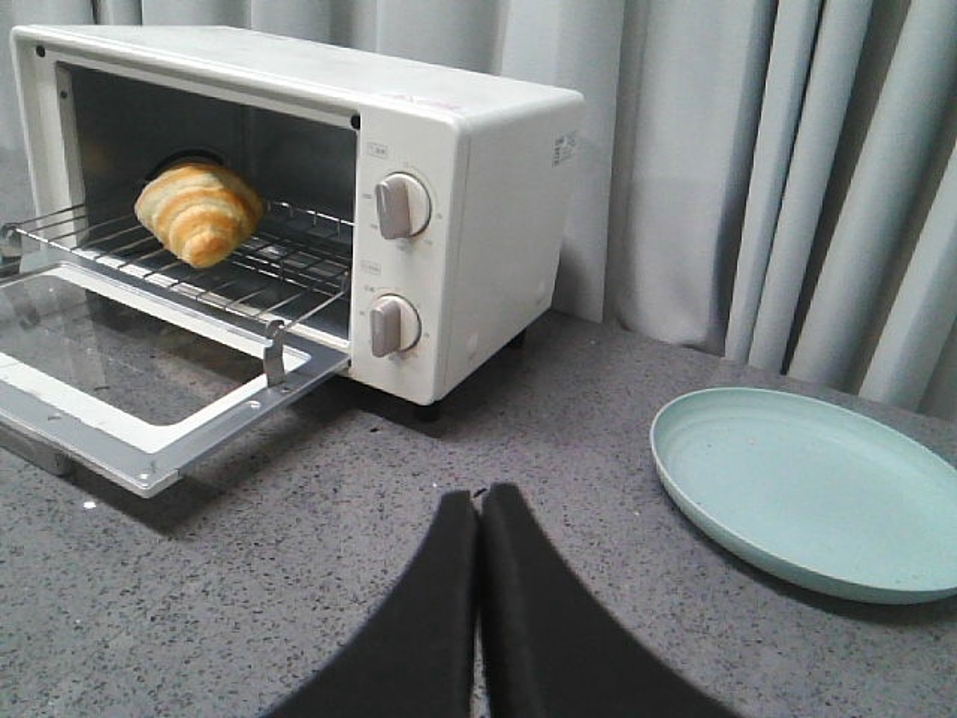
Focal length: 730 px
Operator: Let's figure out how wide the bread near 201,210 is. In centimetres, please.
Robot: Around 7.7 cm, I'd say.
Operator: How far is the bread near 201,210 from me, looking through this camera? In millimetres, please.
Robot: 493 mm.
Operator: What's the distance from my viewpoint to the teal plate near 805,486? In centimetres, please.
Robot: 47.4 cm from the camera.
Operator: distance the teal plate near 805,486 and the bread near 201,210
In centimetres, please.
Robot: I'd say 43.6 cm.
